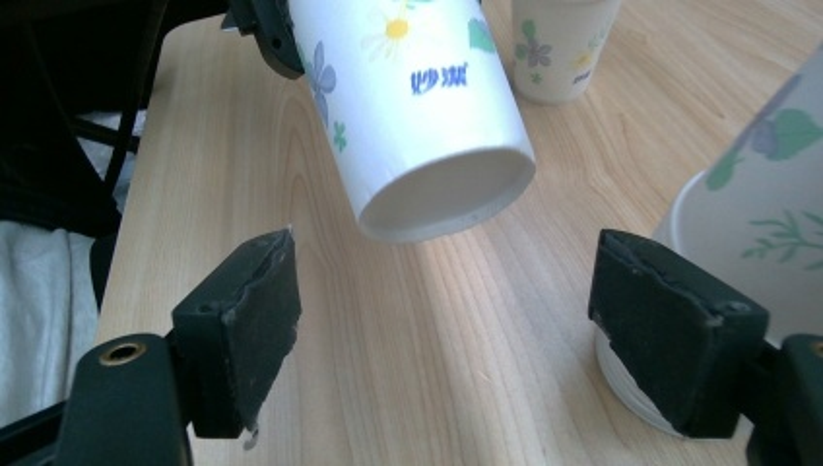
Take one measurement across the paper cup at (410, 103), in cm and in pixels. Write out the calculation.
True span ≈ 5.0 cm
Opposite edges: (326, 133), (503, 71)
Span in the image = √((503 - 326)² + (133 - 71)²) = 188 px
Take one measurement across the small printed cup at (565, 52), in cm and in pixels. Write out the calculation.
True span ≈ 5.3 cm
Opposite edges: (515, 52), (600, 52)
Span in the image = 600 - 515 = 85 px
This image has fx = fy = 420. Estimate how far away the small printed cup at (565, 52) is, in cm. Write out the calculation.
Depth = focal length · true span / span in the image = 420 · 5.3 / 85 = 26.2 cm
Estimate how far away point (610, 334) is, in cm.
9.0
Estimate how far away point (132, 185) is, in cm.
31.0
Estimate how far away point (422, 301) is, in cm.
22.5
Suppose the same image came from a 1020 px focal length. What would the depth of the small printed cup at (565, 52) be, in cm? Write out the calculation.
Depth = focal length · true span / span in the image = 1020 · 5.3 / 85 = 63.6 cm
